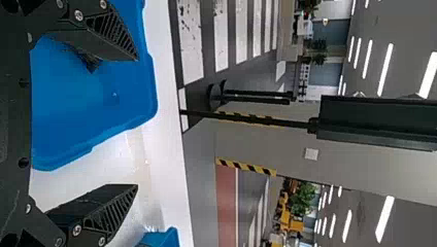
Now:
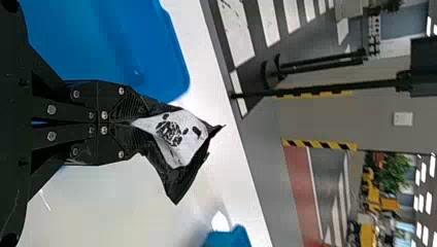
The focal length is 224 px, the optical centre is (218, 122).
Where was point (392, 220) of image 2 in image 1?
[296, 240]
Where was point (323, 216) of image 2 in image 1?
[241, 233]
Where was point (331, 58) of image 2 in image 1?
[266, 93]
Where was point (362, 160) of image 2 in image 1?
[280, 185]
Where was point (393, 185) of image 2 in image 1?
[301, 209]
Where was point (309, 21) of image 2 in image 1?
[255, 56]
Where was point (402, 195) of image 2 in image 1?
[307, 218]
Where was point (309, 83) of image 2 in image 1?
[246, 112]
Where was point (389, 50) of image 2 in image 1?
[312, 95]
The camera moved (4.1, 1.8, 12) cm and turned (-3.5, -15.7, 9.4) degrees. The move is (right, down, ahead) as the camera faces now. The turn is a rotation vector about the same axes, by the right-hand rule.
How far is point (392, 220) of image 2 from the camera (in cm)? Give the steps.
Match in image 1: (296, 240)
Lens distortion: small
With the camera's turn undone = (296, 240) rotated by (3.5, 15.7, -9.4) degrees = (391, 219)
Shift in x = 391 - 392 = -1 px, too small to triangulate
Depth ≈ 854.4 cm
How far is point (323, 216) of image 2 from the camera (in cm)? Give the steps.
Match in image 1: (241, 233)
Lens distortion: small
With the camera's turn undone = (241, 233) rotated by (3.5, 15.7, -9.4) degrees = (323, 214)
Shift in y = 214 - 216 = -2 px, too small to triangulate
Depth ≈ 456.4 cm
